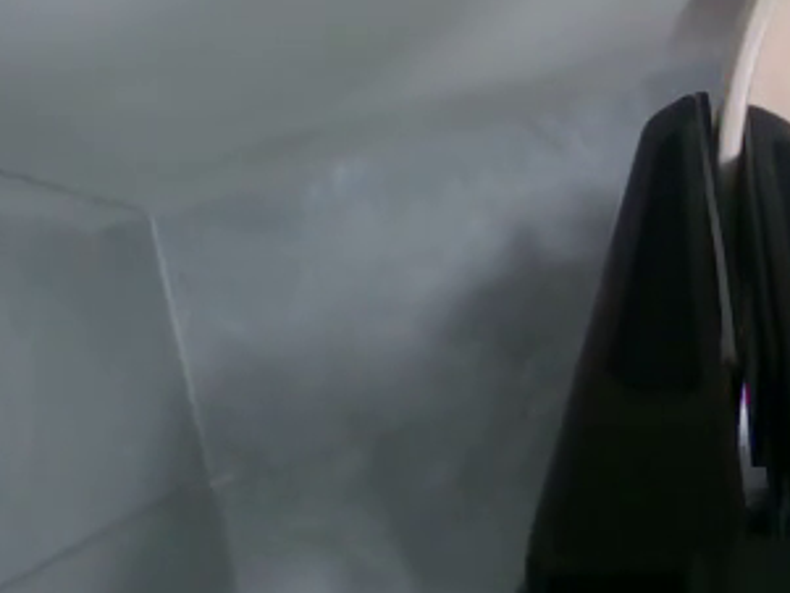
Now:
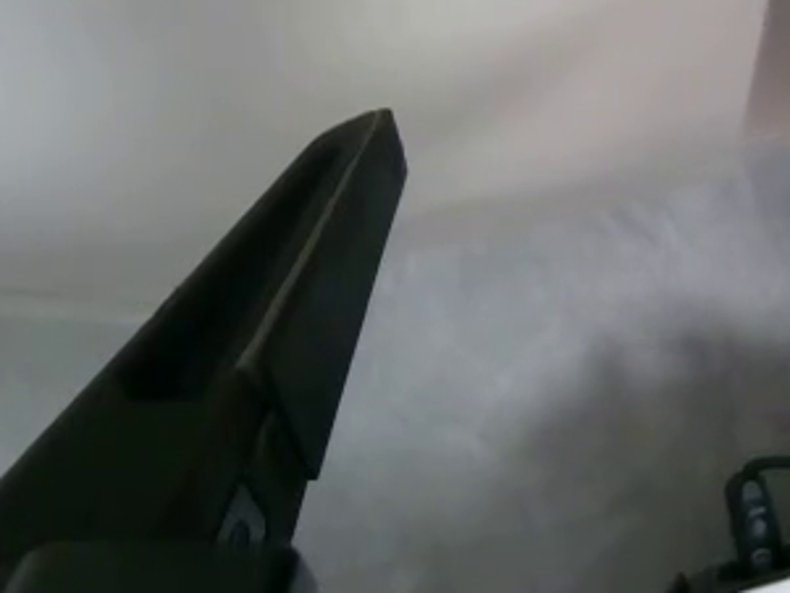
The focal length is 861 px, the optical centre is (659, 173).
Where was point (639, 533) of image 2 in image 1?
[560, 395]
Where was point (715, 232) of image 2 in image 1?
[613, 135]
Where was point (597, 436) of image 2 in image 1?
[519, 315]
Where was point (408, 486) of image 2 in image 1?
[348, 371]
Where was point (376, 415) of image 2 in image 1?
[313, 310]
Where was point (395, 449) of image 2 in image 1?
[333, 340]
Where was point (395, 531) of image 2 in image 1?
[338, 412]
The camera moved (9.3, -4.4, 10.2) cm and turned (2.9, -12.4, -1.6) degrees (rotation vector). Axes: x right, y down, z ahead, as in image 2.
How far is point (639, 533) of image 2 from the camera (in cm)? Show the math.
Same point in image 1: (560, 395)
Lens distortion: small
Without the rotation = (560, 395) rotated by (-2.9, 12.4, 1.6) degrees = (740, 441)
Parallax in x = 740 - 639 = 101 px
Pixels from centre = 740 - 659 = 81 px
Depth = (focal length · move right - pixels from centre · move ahead) / parallax = (861 · 9.3 - 81 · 10.2) / 101 = (8007.3 - 826.2) / 101 = 7181.1 / 101 = 71.1 cm
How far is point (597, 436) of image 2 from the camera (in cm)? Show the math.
Same point in image 1: (519, 315)
Lens distortion: small
Without the rotation = (519, 315) rotated by (-2.9, 12.4, 1.6) degrees = (702, 357)
Parallax in x = 702 - 597 = 105 px
Pixels from centre = 702 - 659 = 43 px
Depth = (focal length · move right - pixels from centre · move ahead) / parallax = (861 · 9.3 - 43 · 10.2) / 105 = (8007.3 - 438.6) / 105 = 7568.7 / 105 = 72.1 cm
